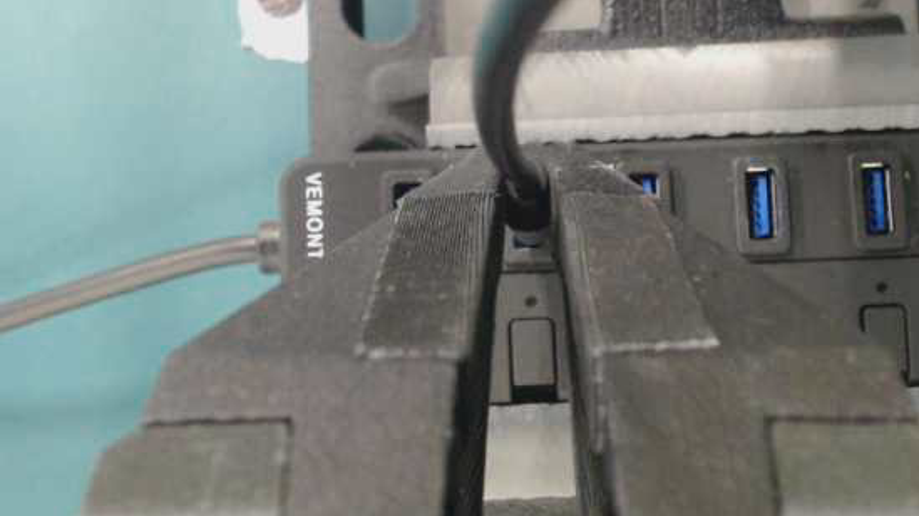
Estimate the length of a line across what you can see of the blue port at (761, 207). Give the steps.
Real size ≈ 1.3 cm
Opposite edges: (759, 167), (764, 237)
Size in the image = √((764 - 759)² + (237 - 167)²) = 70 px
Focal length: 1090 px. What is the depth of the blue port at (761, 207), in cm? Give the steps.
Distance = focal length · real size / size in the image = 1090 · 1.3 / 70 = 20.2 cm
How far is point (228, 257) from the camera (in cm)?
20.1
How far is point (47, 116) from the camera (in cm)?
25.4
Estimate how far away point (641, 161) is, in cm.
19.3
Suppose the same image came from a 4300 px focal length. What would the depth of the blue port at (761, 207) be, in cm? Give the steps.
Distance = focal length · real size / size in the image = 4300 · 1.3 / 70 = 79.9 cm
